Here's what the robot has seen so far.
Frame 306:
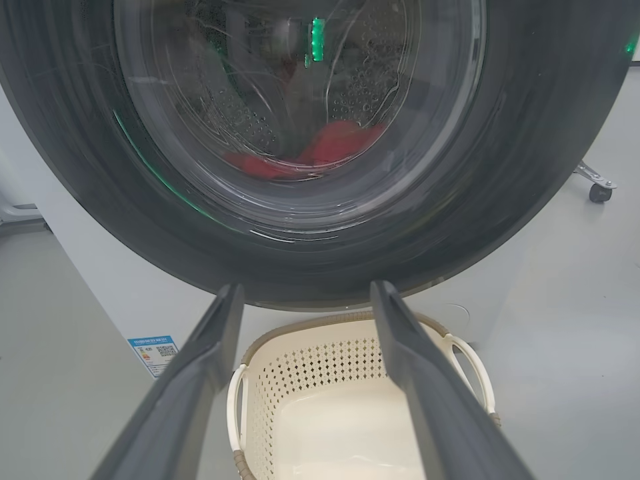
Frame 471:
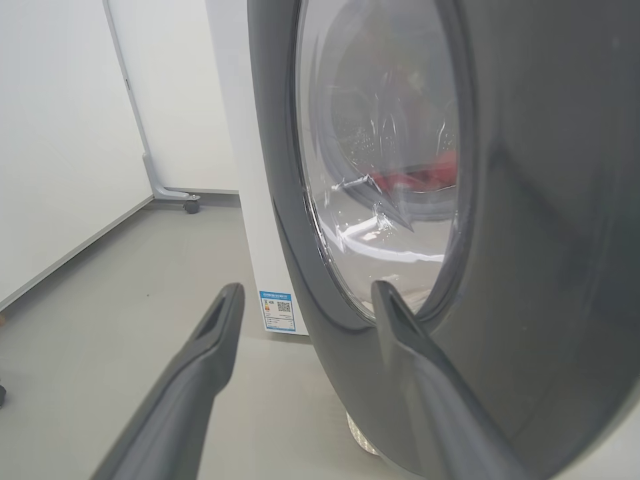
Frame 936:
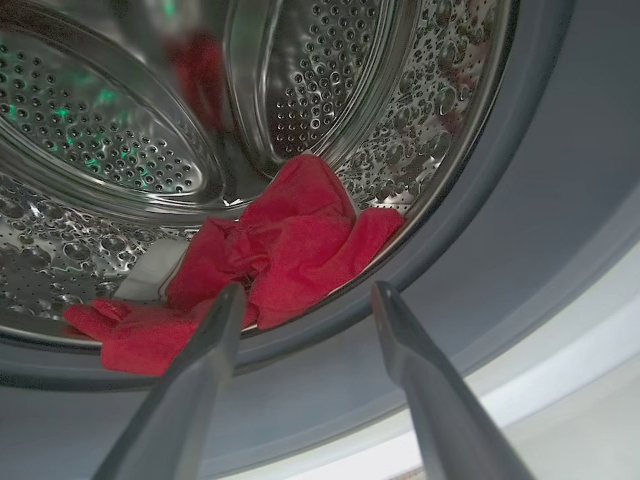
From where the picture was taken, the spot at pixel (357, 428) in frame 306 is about 18 inches away.
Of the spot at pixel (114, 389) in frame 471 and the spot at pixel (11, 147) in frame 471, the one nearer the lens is the spot at pixel (114, 389) in frame 471.
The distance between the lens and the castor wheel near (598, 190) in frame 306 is 36 inches.
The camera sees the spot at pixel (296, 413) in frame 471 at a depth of 21 inches.
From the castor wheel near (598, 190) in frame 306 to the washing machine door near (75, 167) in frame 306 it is 46 inches.
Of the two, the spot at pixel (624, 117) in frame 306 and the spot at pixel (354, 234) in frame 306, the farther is the spot at pixel (624, 117) in frame 306.
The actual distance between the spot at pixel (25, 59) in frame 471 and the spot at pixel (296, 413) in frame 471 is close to 38 inches.
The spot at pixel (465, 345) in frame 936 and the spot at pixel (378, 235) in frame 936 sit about 3 inches from each other.
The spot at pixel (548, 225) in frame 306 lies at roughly 33 inches from the camera.
